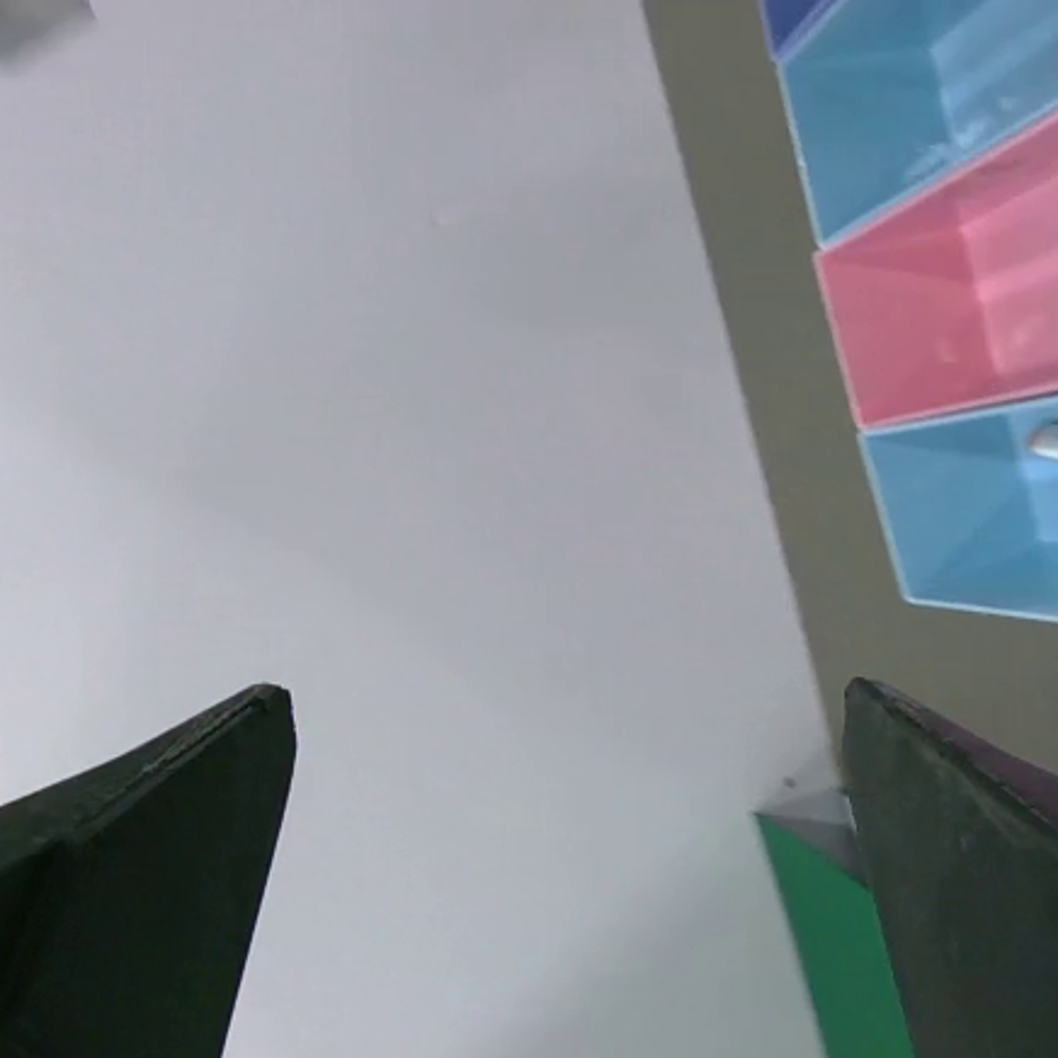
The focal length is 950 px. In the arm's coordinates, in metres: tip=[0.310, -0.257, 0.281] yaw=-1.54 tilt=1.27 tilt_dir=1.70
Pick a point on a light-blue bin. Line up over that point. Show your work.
Light-blue bin: pixel (996, 527)
Going straight down, the gripper lands: right of the image
Offset right in the image ≈ -0.119 m
Offset up in the image ≈ -0.185 m
Image right, in the arm's axes = (cos(yaw), sin(yaw)) = (cos(-1.54), sin(-1.54)) = (0.031, -1.000)
Image up, in the arm's axes = (-sin(yaw), cos(yaw)) = (1.000, 0.031)
Move = offset right × image right + offset up × image up = -0.119 × (0.031, -1.000) + (-0.185) × (1.000, 0.031) = (-0.189, 0.113) m
Target = tip + move = (0.310, -0.257) + (-0.189, 0.113) = (0.121, -0.144) m
Distance to move = √((-0.189)² + 0.113²) = 0.220 m
Lined up before the move (within 0.02 m)? 0.220 ≥ 0.02, so no
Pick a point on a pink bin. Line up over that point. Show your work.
Pink bin: pixel (952, 309)
Going straight down, the gripper lands: right of the image
Offset right in the image ≈ -0.193 m
Offset up in the image ≈ -0.129 m
Image right, in the arm's axes = (cos(yaw), sin(yaw)) = (cos(-1.54), sin(-1.54)) = (0.031, -1.000)
Image up, in the arm's axes = (-sin(yaw), cos(yaw)) = (1.000, 0.031)
Move = offset right × image right + offset up × image up = -0.193 × (0.031, -1.000) + (-0.129) × (1.000, 0.031) = (-0.135, 0.189) m
Target = tip + move = (0.310, -0.257) + (-0.135, 0.189) = (0.175, -0.068) m
Distance to move = √((-0.135)² + 0.189²) = 0.232 m
Lined up before the move (within 0.02 m)? 0.232 ≥ 0.02, so no
